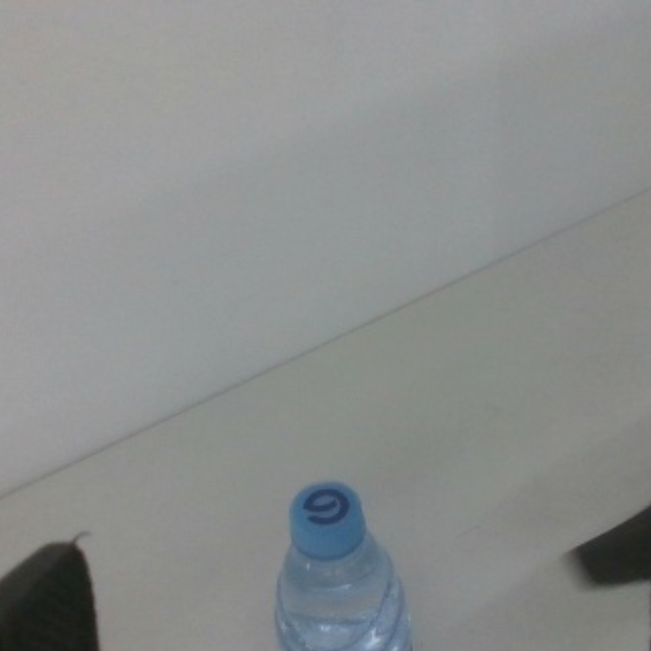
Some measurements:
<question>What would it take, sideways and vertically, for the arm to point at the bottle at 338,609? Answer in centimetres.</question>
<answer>1 cm left, then 17 cm down</answer>
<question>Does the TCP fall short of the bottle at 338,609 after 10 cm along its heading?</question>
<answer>Yes</answer>
